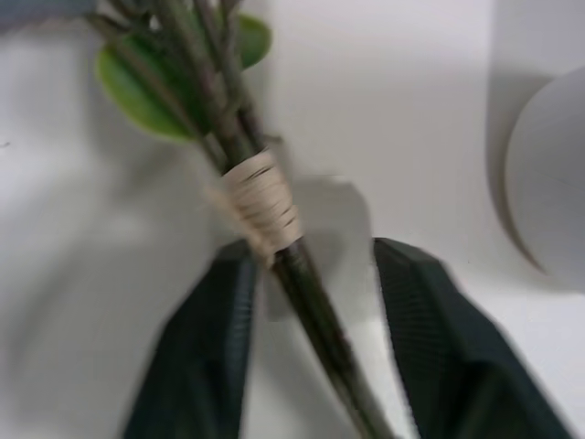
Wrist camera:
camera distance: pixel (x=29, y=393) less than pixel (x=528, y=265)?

yes

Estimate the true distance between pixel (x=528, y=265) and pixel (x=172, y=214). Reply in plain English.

The real-world distance between pixel (x=528, y=265) and pixel (x=172, y=214) is approximately 116mm.

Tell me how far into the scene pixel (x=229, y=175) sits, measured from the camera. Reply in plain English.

Judging by eye, pixel (x=229, y=175) is 91mm from the camera.

